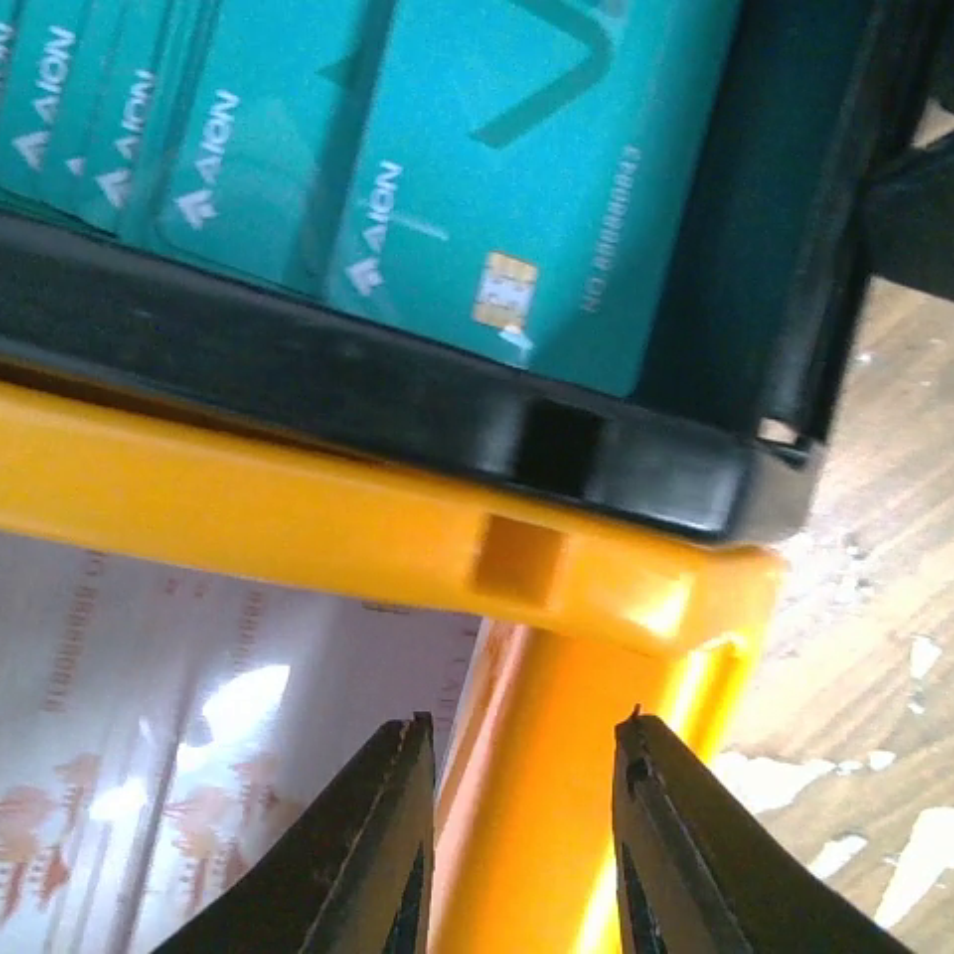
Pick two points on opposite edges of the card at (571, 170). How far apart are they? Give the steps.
Real size ≈ 5.2 cm
Endpoints: (369, 115), (684, 201)
Apparent size = √((684 - 369)² + (201 - 115)²) = 327 px
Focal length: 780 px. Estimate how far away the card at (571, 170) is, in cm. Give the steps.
Depth = focal length · real size / apparent size = 780 · 5.2 / 327 = 12.4 cm
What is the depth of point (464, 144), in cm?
11.3
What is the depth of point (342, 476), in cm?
6.1
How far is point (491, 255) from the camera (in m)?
0.12
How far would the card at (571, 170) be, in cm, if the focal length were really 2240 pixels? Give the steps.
Depth = focal length · real size / apparent size = 2240 · 5.2 / 327 = 35.6 cm
